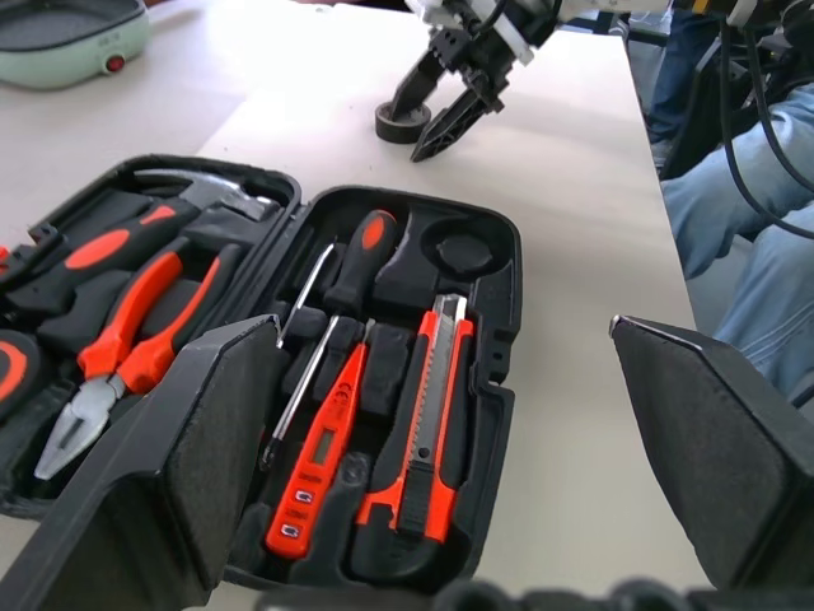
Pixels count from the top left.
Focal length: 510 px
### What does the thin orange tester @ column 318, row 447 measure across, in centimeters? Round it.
2 centimeters.

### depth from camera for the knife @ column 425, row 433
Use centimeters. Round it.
23 centimeters.

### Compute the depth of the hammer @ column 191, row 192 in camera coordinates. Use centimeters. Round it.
34 centimeters.

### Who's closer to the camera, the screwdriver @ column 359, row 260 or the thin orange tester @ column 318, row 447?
The thin orange tester.

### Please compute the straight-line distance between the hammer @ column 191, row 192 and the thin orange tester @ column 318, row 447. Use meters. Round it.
0.21 meters.

